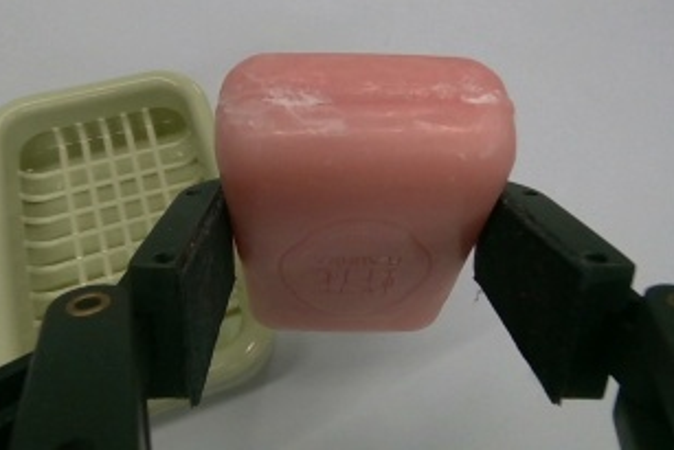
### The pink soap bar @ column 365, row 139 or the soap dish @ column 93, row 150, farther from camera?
The soap dish

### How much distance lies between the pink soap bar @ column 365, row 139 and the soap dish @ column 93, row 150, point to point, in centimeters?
14.8 cm

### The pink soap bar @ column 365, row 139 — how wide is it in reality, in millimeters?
47 mm

